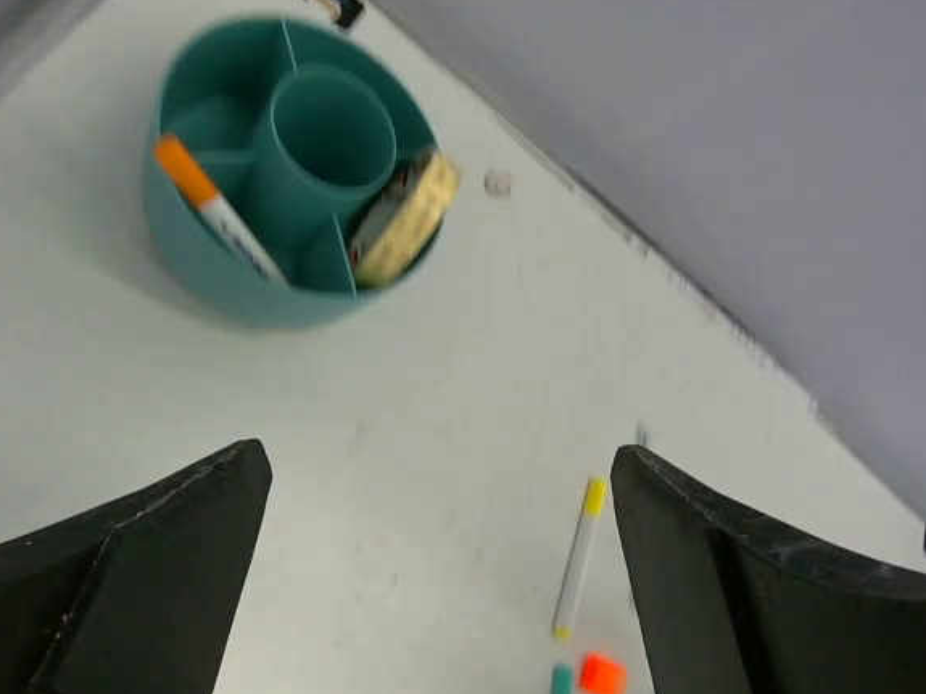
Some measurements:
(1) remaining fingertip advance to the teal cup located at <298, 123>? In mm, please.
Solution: Roughly 221 millimeters ahead of the tips.
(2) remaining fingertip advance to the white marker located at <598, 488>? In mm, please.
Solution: Roughly 171 millimeters ahead of the tips.
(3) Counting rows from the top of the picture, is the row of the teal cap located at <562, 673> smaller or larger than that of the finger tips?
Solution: The row number is larger for the teal cap located at <562, 673>.
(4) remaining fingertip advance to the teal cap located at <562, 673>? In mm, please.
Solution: Roughly 44 millimeters ahead of the tips.
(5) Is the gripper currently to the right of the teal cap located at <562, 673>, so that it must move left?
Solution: no
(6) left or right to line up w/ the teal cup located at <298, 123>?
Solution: My answer: left.
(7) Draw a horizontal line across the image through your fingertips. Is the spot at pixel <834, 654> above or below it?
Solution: The spot at pixel <834, 654> appears below the fingertips in the image.
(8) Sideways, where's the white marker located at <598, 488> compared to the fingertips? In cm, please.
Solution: For the white marker located at <598, 488>: 11.2 centimeters right.
